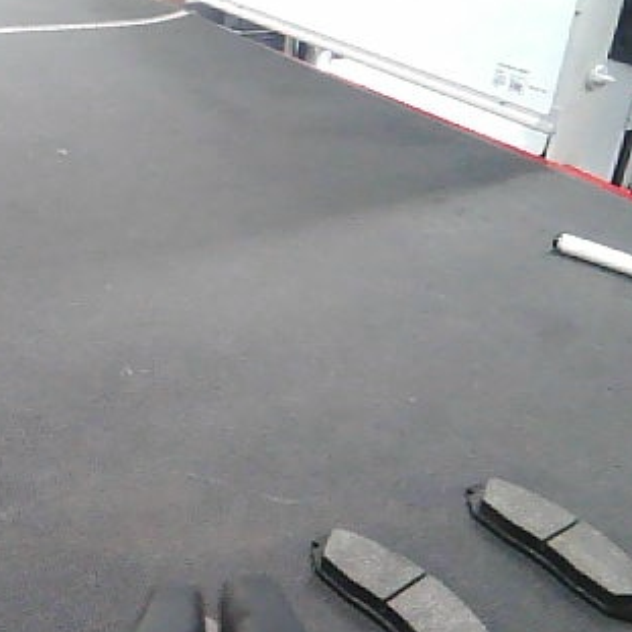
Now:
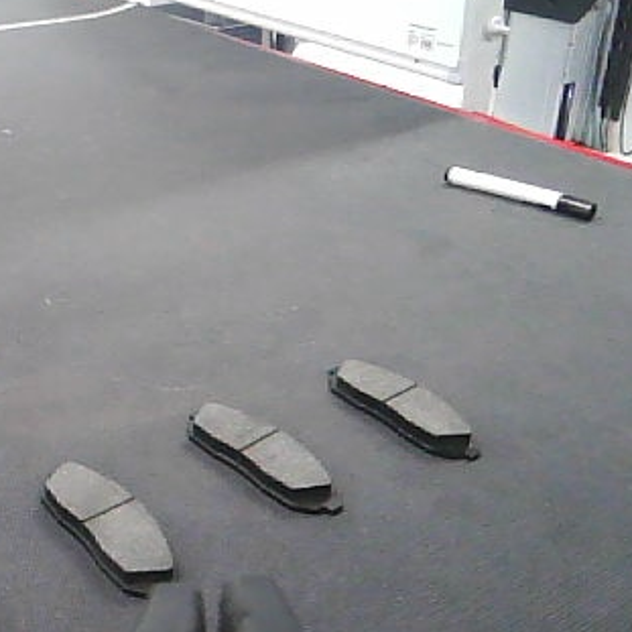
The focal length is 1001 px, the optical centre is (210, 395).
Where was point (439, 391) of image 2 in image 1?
[603, 528]
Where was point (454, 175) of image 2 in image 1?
[565, 243]
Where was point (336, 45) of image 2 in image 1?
[408, 77]
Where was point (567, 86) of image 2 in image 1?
[629, 133]
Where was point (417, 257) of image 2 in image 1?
[539, 342]
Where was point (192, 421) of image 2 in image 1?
[317, 550]
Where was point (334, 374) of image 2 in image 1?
[474, 495]
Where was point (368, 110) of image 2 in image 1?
[453, 155]
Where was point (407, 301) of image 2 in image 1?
[538, 400]
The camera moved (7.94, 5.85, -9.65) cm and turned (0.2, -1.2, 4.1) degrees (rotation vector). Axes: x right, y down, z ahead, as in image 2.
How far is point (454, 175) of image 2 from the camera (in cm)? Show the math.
Match in image 1: (565, 243)
Lens distortion: small
With the camera's turn undone = (565, 243) rotated by (-0.2, 1.2, -4.1) degrees = (577, 220)
Disparity in x = 577 − 454 = 123 px
Pixels from centre = 577 − 210 = 367 px
Depth = (focal length × move right − pixels from centre × move ahead) / disparity = (1001 × 7.94 − 367 × (-9.65)) / 123 = (7947.94 − (-3541.55)) / 123 = 11489.49 / 123 = 93.4 cm
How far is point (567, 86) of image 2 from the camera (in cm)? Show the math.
Match in image 1: (629, 133)
Lens distortion: small
With the camera's turn undone = (629, 133) rotated by (-0.2, 1.2, -4.1) degrees = (633, 104)
Disparity in x = 633 − 567 = 66 px
Pixels from centre = 633 − 210 = 423 px
Depth = (focal length × move right − pixels from centre × move ahead) / disparity = (1001 × 7.94 − 423 × (-9.65)) / 66 = (7947.94 − (-4081.95)) / 66 = 12029.89 / 66 = 182.3 cm
